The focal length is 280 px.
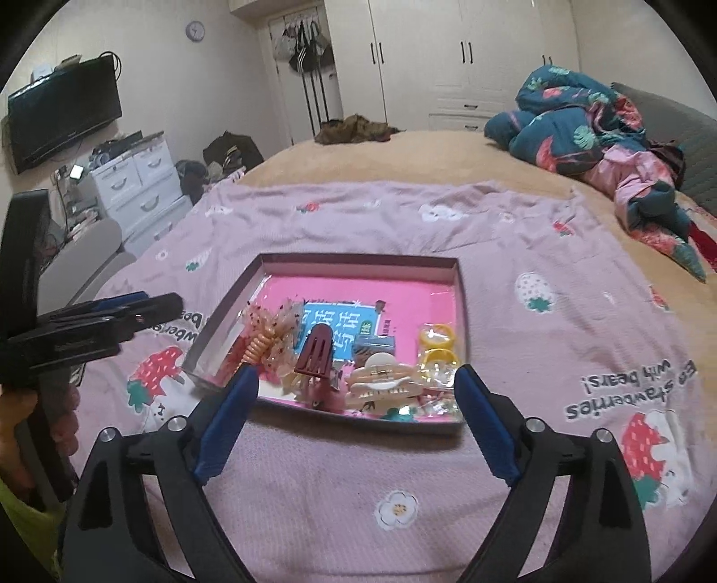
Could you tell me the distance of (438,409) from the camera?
240 mm

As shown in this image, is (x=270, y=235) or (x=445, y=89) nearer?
(x=270, y=235)

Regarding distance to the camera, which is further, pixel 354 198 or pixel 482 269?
pixel 354 198

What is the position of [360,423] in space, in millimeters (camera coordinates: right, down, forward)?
(4, 111, 219)

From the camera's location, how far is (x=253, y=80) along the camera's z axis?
7.238 feet

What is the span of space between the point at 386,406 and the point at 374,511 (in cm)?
10.4

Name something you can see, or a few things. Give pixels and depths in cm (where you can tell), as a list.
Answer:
- small blue box (374, 348): 26.6 cm
- orange coil hair tie (260, 343)
- pink strawberry blanket (560, 314): 28.0 cm
- shallow pink-lined box (358, 263): 39.0 cm

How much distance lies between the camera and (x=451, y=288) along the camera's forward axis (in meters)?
0.360

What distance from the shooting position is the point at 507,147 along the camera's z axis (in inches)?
39.66

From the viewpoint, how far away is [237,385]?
10.0 cm

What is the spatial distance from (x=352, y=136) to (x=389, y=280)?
3.867 ft

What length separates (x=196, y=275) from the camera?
45.1cm

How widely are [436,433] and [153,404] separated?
1.083ft

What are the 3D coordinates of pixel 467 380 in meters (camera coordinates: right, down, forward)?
(0.046, 0.036, 0.105)

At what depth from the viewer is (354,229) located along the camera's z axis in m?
0.488

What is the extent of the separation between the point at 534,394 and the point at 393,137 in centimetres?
140.7

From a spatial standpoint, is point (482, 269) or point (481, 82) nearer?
point (482, 269)

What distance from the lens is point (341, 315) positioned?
1.123ft
